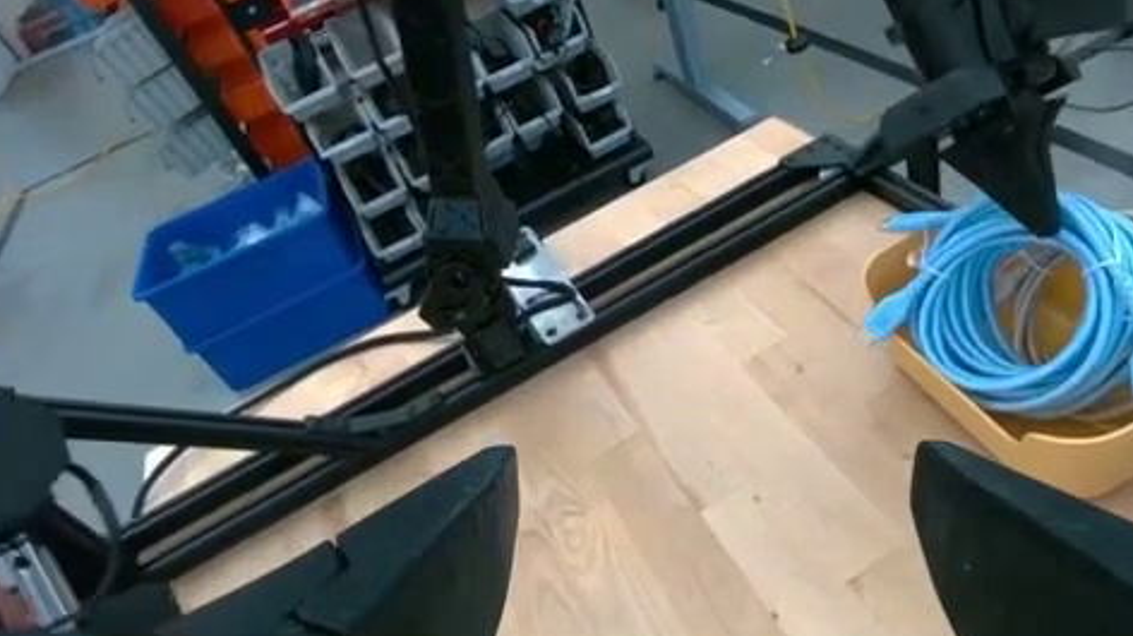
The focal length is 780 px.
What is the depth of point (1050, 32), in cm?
40.5
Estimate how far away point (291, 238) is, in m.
2.09
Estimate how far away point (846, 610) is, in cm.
44.8
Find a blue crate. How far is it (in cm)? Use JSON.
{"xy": [214, 298], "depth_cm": 209.9}
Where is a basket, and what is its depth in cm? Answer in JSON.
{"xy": [1074, 454], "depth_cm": 41.1}
